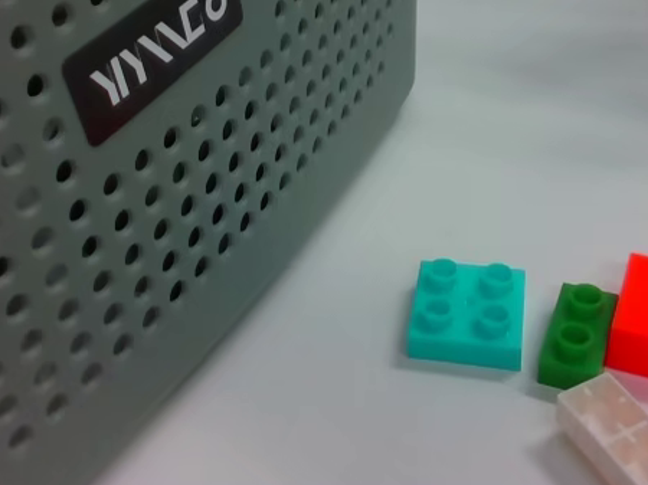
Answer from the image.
the teal block at pixel (468, 311) grip opening	3 cm
the teal block at pixel (468, 311) depth (from camera)	25 cm
